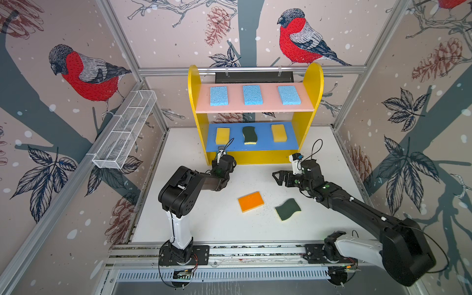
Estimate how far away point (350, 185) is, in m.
0.964
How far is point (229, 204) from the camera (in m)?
0.889
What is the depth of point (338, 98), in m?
1.098
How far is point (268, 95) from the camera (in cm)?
78.9
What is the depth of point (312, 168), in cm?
63.9
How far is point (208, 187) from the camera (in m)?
0.653
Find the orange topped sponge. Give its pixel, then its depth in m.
(248, 202), 0.880 m
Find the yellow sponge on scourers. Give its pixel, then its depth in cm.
(279, 133), 97.5 cm
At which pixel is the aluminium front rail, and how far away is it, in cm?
(137, 255), 76.3 cm
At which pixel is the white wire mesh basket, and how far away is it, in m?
(137, 113), 0.869 m
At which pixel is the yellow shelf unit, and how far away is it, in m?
(242, 143), 0.954 m
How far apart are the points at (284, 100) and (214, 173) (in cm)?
44.2
